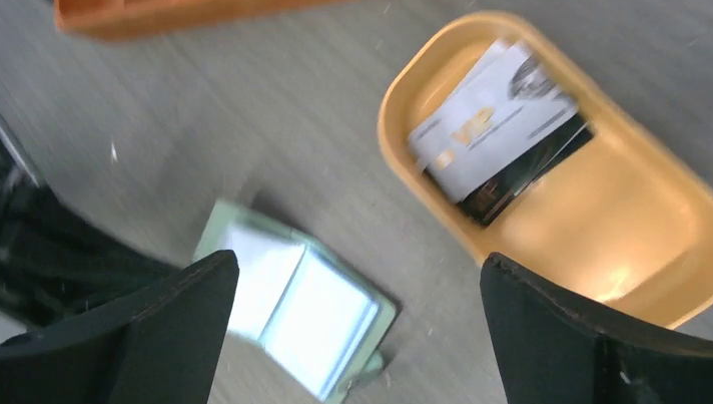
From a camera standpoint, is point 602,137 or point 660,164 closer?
point 660,164

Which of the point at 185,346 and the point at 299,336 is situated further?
the point at 299,336

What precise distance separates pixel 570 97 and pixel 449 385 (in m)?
0.197

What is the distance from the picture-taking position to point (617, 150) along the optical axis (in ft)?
0.770

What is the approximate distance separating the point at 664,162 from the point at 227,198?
11.92 inches

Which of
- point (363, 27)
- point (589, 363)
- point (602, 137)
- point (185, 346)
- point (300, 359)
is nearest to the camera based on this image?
point (589, 363)

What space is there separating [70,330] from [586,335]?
9.6 cm

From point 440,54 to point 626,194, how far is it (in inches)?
5.15

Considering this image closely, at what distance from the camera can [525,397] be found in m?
0.107

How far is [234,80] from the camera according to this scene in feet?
1.162

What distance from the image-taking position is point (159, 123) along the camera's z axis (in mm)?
394

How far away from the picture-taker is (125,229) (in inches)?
16.65

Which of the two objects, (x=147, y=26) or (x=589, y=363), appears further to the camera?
(x=147, y=26)

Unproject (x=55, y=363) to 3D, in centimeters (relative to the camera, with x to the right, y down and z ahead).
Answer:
(-4.4, 2.3, 6.3)

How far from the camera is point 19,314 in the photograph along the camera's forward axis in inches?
10.65

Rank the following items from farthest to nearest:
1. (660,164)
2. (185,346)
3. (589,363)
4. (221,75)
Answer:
(221,75) > (660,164) > (185,346) > (589,363)

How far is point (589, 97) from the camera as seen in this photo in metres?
0.225

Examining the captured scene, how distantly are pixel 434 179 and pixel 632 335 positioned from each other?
7.99 inches

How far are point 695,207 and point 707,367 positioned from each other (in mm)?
209

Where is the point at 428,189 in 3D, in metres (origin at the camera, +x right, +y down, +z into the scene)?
(0.043, -0.007, 0.260)

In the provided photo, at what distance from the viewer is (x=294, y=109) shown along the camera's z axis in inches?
13.01

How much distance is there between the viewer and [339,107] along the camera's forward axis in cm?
31.4

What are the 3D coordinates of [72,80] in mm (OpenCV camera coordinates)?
(-290, -124, 446)
